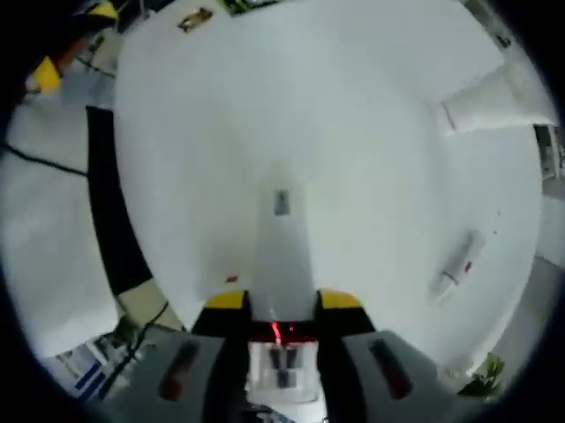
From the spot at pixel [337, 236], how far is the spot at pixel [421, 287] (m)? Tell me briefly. That's roughly 0.162 metres.
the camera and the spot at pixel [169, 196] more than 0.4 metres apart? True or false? False.
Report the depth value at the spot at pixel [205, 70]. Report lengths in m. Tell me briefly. Approximately 0.171 metres.
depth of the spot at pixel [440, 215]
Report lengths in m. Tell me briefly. I'd say 0.173 metres.
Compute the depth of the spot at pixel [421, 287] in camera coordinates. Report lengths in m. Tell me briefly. 0.191 metres from the camera.
